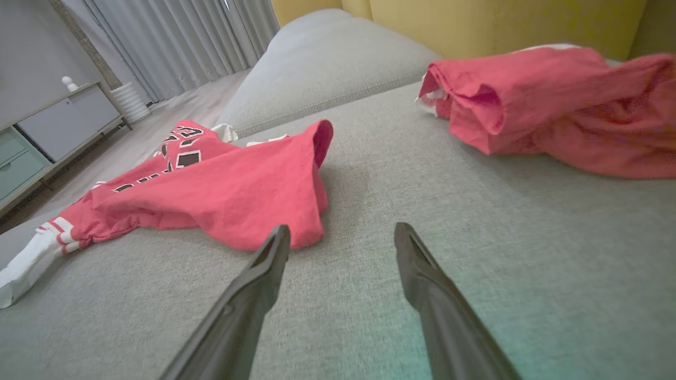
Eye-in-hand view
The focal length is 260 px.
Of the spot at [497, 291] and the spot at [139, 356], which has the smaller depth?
The spot at [497, 291].
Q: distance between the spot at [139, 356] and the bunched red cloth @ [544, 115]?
Approximately 26.2 cm.
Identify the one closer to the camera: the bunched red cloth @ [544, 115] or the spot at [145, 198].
The bunched red cloth @ [544, 115] is in front.
